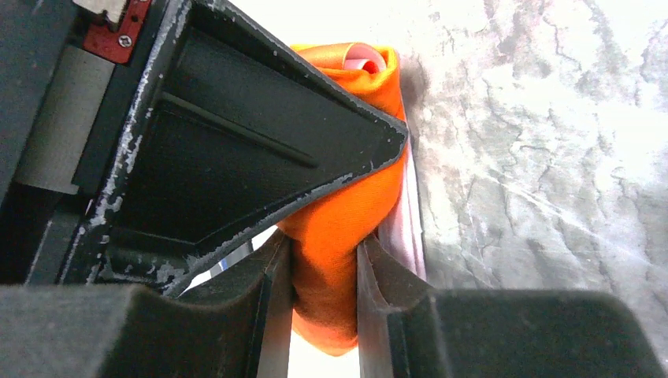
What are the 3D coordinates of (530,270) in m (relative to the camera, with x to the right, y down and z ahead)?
(0.058, 0.025, 0.104)

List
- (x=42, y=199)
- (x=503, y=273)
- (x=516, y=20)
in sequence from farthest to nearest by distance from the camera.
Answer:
(x=503, y=273), (x=516, y=20), (x=42, y=199)

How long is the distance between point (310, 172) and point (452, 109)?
51 mm

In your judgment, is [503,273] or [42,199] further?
[503,273]

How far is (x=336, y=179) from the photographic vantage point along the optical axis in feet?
0.355

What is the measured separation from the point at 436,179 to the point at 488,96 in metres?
0.034

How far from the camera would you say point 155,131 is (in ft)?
0.262

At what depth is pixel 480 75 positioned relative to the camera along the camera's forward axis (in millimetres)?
102

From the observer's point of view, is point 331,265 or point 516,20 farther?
point 331,265

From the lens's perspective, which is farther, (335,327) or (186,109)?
(335,327)

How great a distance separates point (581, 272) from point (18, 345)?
11.5cm

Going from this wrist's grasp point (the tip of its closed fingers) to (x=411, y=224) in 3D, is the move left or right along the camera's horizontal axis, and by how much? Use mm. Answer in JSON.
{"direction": "right", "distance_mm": 34}

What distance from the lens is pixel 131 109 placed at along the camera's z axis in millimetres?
69

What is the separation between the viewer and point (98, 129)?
0.222 feet

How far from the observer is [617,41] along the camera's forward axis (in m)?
0.076

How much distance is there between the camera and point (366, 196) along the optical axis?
0.375 ft

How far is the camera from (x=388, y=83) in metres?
0.105

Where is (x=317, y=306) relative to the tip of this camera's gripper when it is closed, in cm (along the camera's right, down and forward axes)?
(-0.3, 2.6, -2.0)

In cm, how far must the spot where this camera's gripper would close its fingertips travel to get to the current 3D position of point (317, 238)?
3.5

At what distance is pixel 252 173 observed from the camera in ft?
0.314

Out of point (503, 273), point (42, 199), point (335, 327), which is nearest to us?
point (42, 199)

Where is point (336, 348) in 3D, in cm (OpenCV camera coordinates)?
(-0.1, 6.5, 13.8)

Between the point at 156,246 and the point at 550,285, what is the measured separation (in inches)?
4.36

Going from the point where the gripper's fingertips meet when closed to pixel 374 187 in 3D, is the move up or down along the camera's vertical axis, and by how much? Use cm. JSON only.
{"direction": "up", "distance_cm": 1.9}

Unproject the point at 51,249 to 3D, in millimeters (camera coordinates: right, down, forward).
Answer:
(-57, 12, 67)

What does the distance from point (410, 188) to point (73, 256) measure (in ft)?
0.338

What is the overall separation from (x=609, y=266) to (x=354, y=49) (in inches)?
3.65
